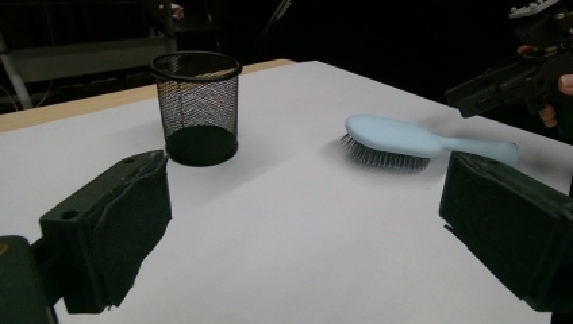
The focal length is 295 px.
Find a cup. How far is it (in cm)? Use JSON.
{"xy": [196, 109], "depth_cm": 27.9}
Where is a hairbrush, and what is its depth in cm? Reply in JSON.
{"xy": [397, 135], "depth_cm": 34.0}
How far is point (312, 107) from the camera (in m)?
0.474
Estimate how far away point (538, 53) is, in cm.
33.7
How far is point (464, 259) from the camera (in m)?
0.250
